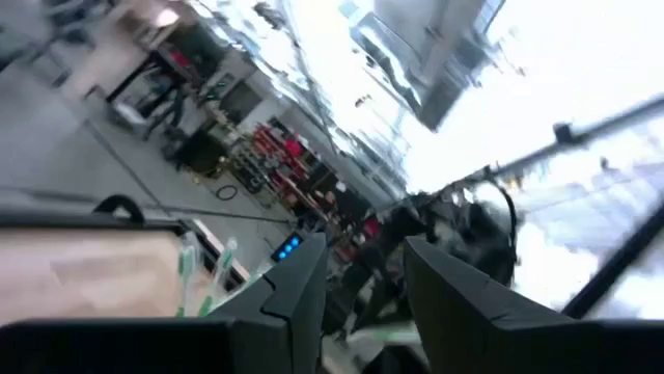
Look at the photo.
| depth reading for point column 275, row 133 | 3.67 m |
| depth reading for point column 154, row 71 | 3.43 m |
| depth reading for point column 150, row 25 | 3.33 m |
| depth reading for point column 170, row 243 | 0.55 m |
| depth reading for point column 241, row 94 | 3.66 m |
